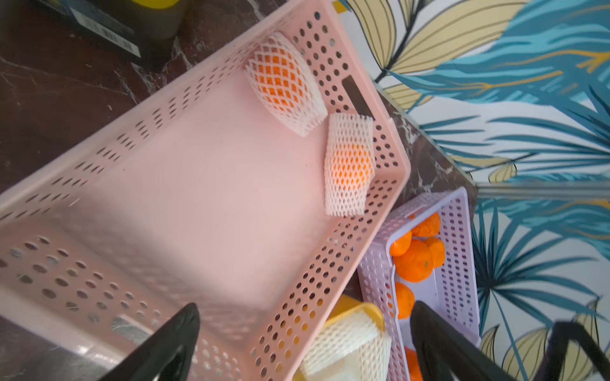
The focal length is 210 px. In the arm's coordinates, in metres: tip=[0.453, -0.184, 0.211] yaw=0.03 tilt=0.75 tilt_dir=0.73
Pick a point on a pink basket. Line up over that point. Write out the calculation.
Pink basket: pixel (204, 184)
Where the gripper would land: (211, 234)
Offset right in the picture ≈ -0.007 m
Offset up in the picture ≈ 0.054 m
Picture right, in the arm's axes = (cos(yaw), sin(yaw)) = (cos(0.03), sin(0.03)) = (1.000, 0.030)
Picture up, in the arm's axes = (-sin(yaw), cos(yaw)) = (-0.030, 1.000)
Move = offset right · picture right + offset up · picture up = -0.007 · (1.000, 0.030) + 0.054 · (-0.030, 1.000) = (-0.009, 0.054) m
New position = tip + move = (0.453, -0.184) + (-0.009, 0.054) = (0.444, -0.130) m
Distance to move = √((-0.009)² + 0.054²) = 0.055 m
Lined up already (within 0.02 m)? 0.055 ≥ 0.02, so no
